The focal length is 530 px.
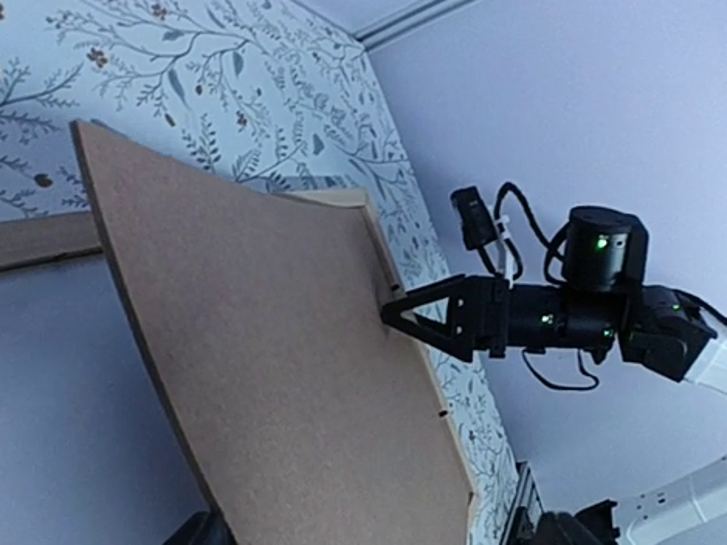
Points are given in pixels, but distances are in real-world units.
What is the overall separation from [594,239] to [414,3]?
1.718ft

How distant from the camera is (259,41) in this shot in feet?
1.497

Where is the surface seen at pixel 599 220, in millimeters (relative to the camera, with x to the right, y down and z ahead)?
(194, -43, 406)

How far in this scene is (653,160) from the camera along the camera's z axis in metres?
0.669

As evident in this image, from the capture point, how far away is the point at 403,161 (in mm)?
729

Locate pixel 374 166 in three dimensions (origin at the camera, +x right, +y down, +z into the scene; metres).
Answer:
(0.012, -0.125, 0.613)

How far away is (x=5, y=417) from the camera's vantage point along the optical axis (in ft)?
0.552

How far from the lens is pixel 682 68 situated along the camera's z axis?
0.630 meters

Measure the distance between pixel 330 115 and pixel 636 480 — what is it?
0.716m

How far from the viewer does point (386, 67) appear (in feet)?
2.637

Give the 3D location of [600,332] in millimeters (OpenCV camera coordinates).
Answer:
(205, 52, 423)

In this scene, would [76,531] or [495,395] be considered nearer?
[76,531]

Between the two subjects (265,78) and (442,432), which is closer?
(265,78)

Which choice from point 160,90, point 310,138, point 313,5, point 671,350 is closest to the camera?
point 160,90

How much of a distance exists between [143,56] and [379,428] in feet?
0.903

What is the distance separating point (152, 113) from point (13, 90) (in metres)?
0.100

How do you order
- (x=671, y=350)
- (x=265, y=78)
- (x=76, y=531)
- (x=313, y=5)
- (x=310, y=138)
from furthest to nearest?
(x=313, y=5)
(x=310, y=138)
(x=265, y=78)
(x=671, y=350)
(x=76, y=531)

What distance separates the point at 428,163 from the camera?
2.605 ft

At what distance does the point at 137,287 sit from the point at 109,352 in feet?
0.440

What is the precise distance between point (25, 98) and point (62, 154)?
0.036m

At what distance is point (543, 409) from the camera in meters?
0.773

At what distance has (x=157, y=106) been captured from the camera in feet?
1.009

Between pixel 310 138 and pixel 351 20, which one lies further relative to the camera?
pixel 351 20
